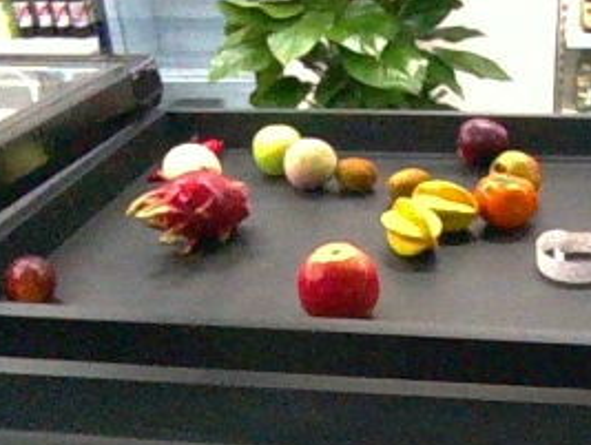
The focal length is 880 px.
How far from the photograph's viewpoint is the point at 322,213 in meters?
1.298

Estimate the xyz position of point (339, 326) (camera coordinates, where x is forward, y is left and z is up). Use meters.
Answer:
(0.869, -0.044, -0.102)

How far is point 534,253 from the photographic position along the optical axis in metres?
1.111

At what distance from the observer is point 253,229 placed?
4.163 ft

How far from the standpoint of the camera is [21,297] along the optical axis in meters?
1.107

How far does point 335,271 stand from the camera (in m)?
0.997

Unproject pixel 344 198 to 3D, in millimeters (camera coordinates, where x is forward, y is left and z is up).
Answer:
(1344, -75, 35)

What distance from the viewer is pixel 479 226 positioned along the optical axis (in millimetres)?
1200

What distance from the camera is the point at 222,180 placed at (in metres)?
1.251

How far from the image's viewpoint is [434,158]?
1.470 metres

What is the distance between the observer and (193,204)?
1.197 m
